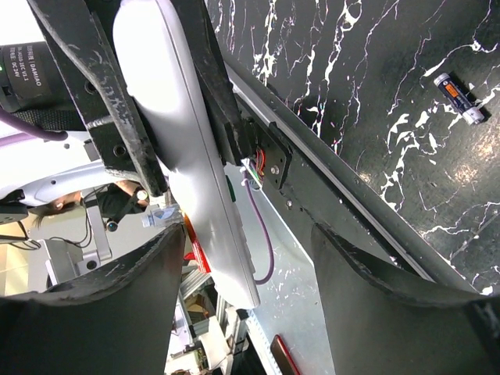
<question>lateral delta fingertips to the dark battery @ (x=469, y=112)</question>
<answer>Right: 0.152 m</answer>
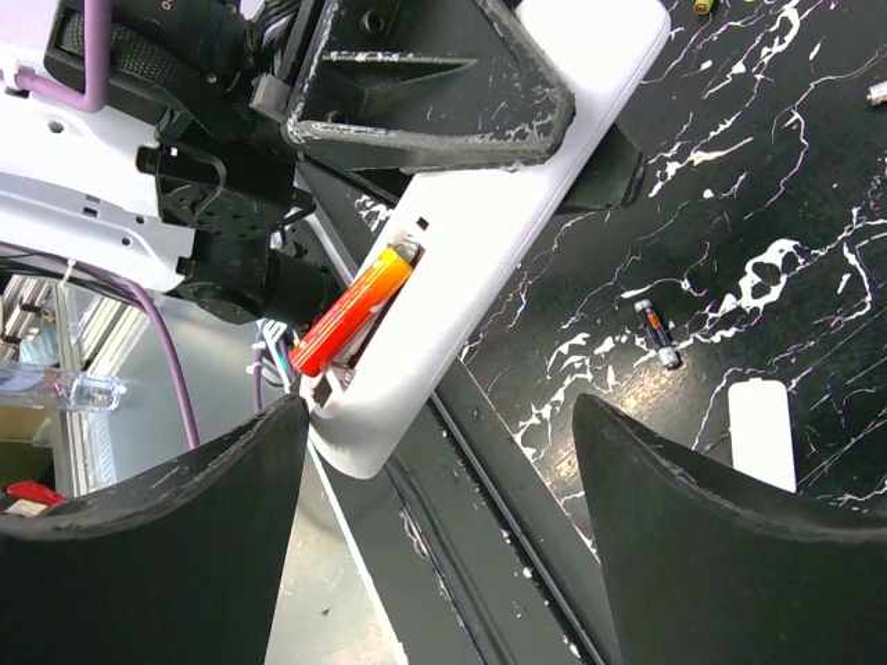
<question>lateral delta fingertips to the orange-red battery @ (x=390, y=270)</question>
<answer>Left: 0.014 m</answer>
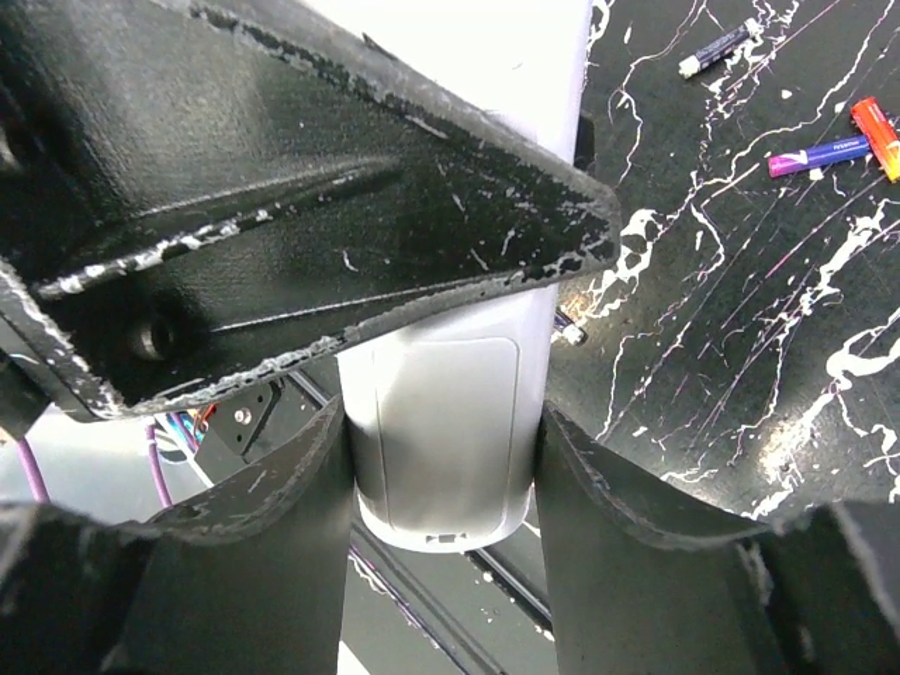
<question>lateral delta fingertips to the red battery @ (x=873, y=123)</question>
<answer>Right: 0.210 m</answer>
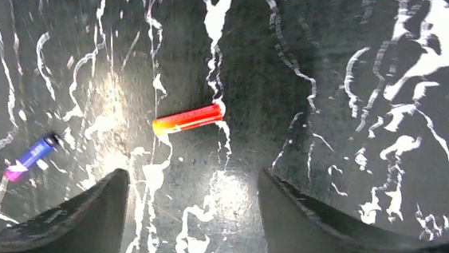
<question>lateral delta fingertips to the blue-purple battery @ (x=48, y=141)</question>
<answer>Left: 0.096 m</answer>
